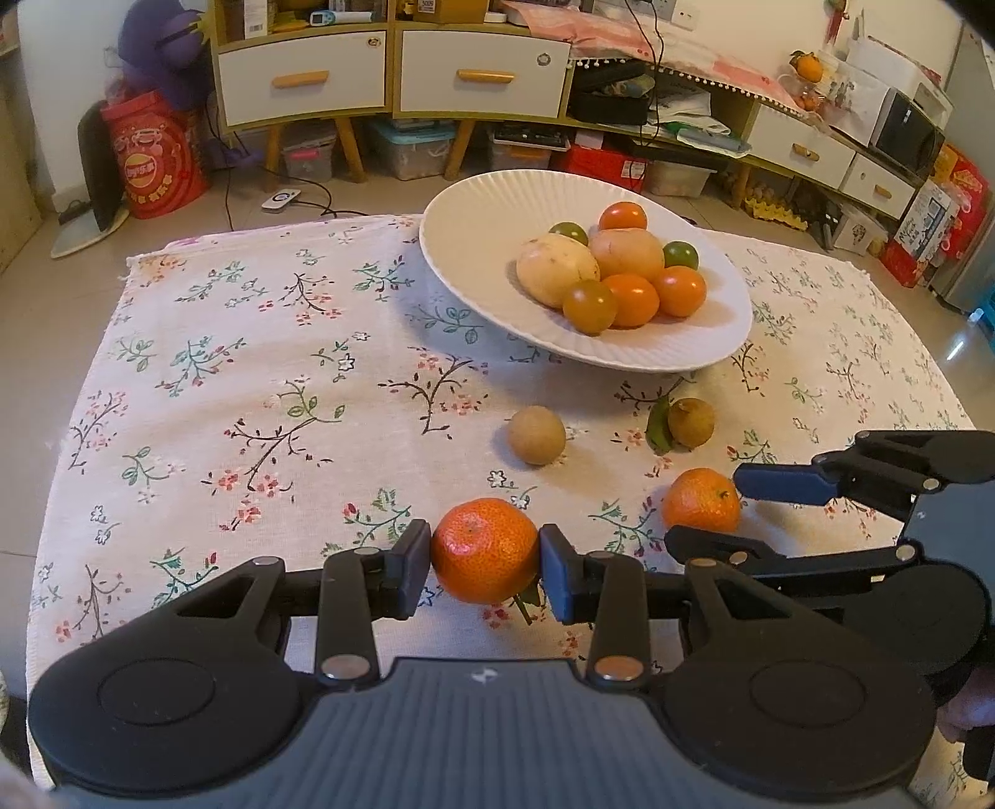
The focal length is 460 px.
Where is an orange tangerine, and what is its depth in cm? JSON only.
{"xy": [485, 548], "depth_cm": 13.9}
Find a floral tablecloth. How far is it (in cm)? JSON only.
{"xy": [248, 373], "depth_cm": 22.2}
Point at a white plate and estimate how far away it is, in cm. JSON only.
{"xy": [472, 248], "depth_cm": 26.9}
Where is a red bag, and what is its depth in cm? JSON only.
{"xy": [155, 155], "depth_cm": 76.9}
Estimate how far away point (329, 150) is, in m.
0.916
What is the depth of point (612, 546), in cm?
19.8
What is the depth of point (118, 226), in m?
0.859
